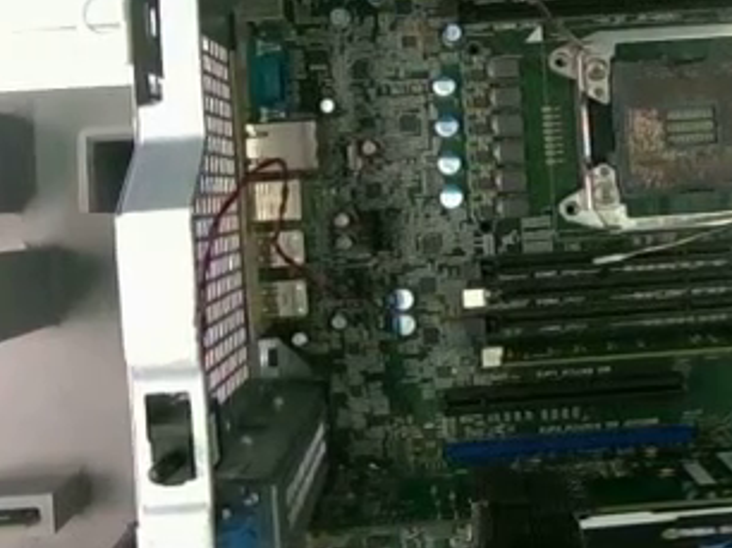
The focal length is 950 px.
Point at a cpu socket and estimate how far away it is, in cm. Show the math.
Pixel: (702, 118)
Edge pixels: (682, 27), (698, 223)
Span in pixels = √((698 − 682)² + (223 − 27)²) = 197 px
True span ≈ 7.4 cm
Depth = focal length × true span ÷ span in pixels = 950 × 7.4 ÷ 197 = 35.7 cm
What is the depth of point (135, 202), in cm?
20.7
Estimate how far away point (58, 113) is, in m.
0.369
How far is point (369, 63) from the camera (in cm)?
35.8
